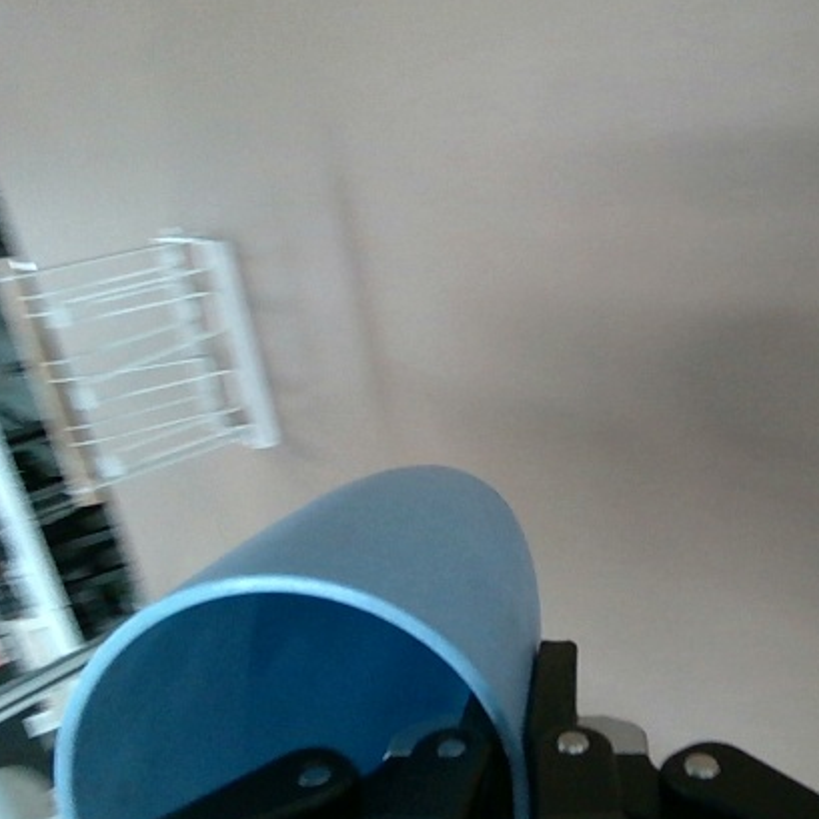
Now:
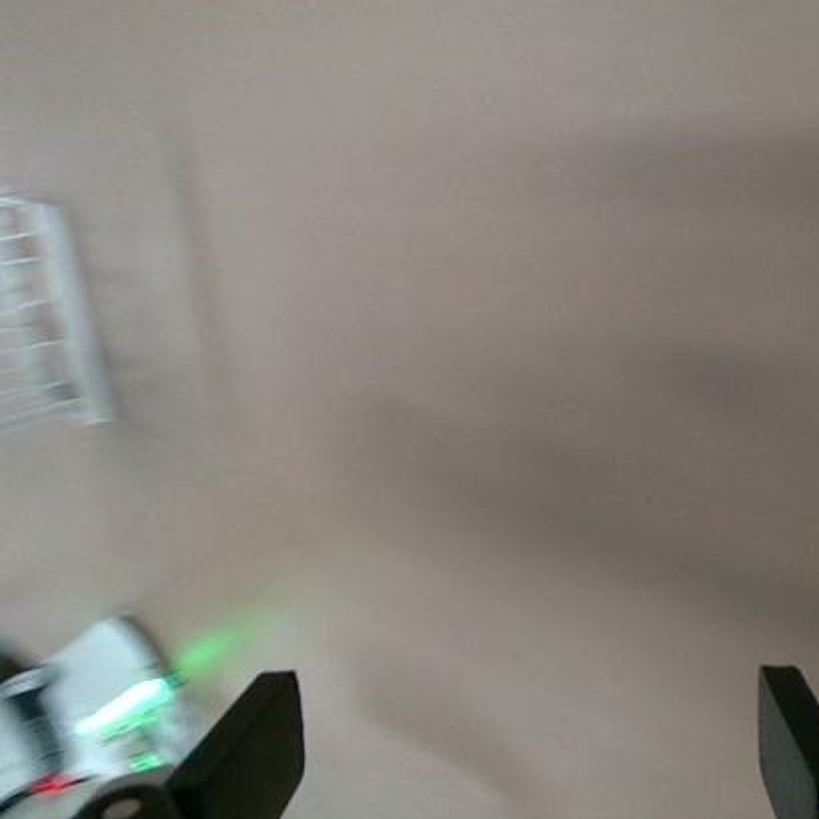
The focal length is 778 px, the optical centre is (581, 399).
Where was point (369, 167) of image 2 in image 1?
[531, 173]
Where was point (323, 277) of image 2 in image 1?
[484, 291]
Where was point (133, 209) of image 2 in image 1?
[294, 237]
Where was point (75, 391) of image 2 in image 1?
[245, 417]
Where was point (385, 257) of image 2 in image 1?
[550, 265]
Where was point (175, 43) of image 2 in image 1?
[331, 69]
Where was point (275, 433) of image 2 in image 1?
[437, 452]
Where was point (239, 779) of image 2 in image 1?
on the gripper
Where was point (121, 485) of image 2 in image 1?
[288, 506]
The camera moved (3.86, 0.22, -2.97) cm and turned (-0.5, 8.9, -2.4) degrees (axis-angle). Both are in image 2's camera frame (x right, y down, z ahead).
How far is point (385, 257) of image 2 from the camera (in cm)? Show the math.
Same point in image 1: (550, 265)
Lens distortion: small
With the camera's turn undone = (550, 265) rotated by (0.5, -8.9, 2.4) degrees = (433, 252)
Shift in x = 433 - 385 = 48 px
Pixels from centre = 433 - 581 = -148 px
Depth = (focal length * move right - pixels from centre * move ahead) / shift = (778 * 3.86 - (-148) * (-2.97)) / 48 = (3003.08 - 439.56) / 48 = 2563.52 / 48 = 53.4 cm
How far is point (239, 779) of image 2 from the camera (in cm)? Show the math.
Same point in image 1: it moves with the camera, so can't triangulate
Depth: about 12.2 cm
